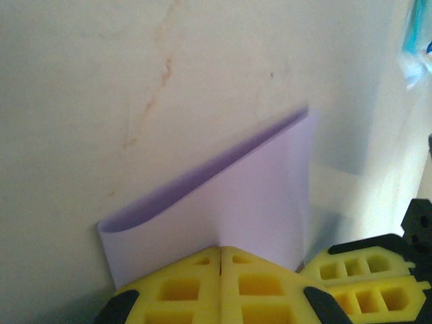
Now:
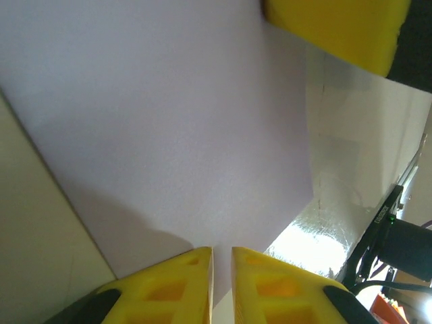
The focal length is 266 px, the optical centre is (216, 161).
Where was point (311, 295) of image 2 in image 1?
on the gripper
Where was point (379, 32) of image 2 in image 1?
out of view
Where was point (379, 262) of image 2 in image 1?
out of view
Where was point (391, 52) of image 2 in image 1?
out of view
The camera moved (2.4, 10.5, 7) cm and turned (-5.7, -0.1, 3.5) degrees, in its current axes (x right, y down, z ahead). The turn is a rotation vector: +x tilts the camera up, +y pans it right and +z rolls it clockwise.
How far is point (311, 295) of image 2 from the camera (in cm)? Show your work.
Match in image 1: it moves with the camera, so can't triangulate
Estimated depth ≈ 6.0 cm
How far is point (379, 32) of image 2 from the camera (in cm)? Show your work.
Match in image 1: out of view, so can't triangulate
Estimated depth ≈ 6.2 cm
